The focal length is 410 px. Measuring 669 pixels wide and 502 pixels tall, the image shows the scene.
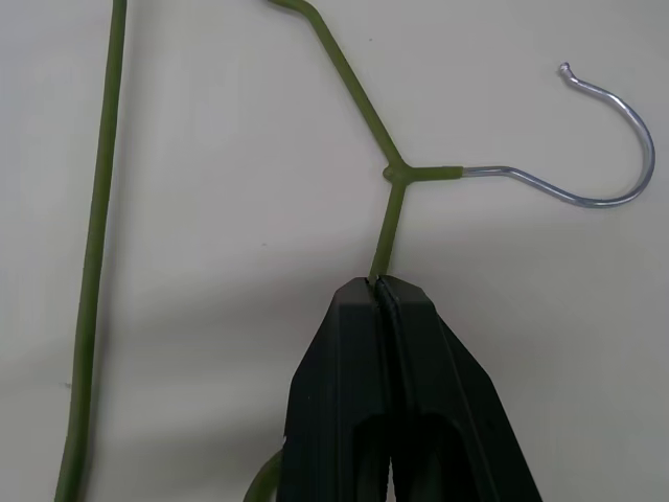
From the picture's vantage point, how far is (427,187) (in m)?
0.121

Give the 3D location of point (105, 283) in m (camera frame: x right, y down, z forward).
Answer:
(-0.059, 0.009, 0.107)

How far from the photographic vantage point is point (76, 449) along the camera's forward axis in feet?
0.300

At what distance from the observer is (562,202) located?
124 millimetres

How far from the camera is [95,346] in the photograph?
10.2 centimetres

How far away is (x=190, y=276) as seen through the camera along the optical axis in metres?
0.110

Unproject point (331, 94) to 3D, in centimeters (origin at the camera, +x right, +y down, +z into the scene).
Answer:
(0.1, -4.9, 13.0)

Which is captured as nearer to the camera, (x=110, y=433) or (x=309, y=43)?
(x=110, y=433)

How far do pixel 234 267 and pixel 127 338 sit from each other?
32 mm

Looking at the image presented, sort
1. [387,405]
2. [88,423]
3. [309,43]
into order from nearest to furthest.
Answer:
[387,405] → [88,423] → [309,43]

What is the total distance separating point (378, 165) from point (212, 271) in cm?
5.6

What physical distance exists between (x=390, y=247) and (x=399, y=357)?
51mm

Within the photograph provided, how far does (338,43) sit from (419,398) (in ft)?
0.392

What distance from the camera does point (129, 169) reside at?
118mm

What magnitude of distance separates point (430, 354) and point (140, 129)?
105 millimetres

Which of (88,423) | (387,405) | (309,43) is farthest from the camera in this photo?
(309,43)

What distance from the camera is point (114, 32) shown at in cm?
12.7

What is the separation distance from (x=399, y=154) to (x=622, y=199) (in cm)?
7.0

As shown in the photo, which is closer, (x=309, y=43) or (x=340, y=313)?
(x=340, y=313)

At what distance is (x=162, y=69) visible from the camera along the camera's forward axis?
12.8 cm

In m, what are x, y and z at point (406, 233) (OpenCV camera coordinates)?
(0.021, -0.005, 0.116)

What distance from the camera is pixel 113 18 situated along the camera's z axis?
0.422 ft
